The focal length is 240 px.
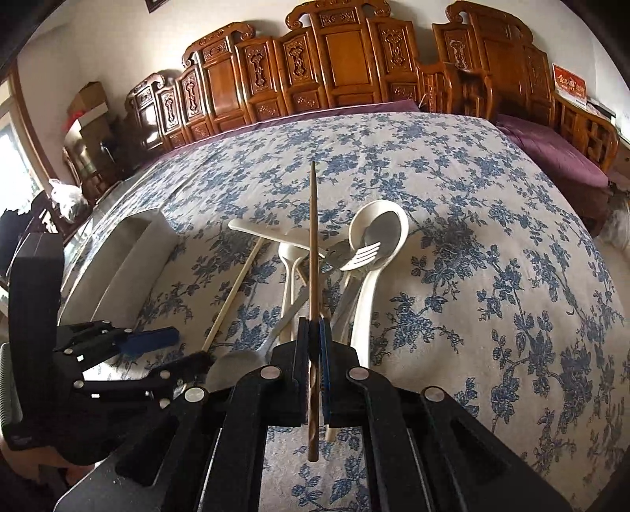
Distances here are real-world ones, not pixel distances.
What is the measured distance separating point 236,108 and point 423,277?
1374mm

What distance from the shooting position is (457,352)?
13.6cm

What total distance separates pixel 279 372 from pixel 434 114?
2.035 ft

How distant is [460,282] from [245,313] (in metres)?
0.179

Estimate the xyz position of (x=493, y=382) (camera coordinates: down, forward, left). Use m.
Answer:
(0.077, 0.114, -0.119)

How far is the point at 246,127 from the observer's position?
3.508ft

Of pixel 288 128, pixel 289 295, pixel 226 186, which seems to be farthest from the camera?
pixel 288 128

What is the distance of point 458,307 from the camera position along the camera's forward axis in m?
0.156

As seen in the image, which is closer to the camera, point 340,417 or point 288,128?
point 340,417

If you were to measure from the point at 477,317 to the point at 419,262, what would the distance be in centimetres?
6.9

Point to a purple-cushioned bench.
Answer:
(551, 154)

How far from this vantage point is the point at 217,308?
8.12 inches

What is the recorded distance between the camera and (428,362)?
0.453ft

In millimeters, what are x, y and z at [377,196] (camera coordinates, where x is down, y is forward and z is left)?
(-79, 262, -72)

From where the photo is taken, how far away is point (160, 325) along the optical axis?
0.207 m

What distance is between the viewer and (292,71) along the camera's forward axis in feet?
3.017

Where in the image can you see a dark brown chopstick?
(312,236)

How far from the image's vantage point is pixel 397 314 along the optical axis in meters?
0.167

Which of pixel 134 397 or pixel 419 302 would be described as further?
pixel 419 302

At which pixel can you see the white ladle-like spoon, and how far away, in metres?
(367,295), 0.159 metres
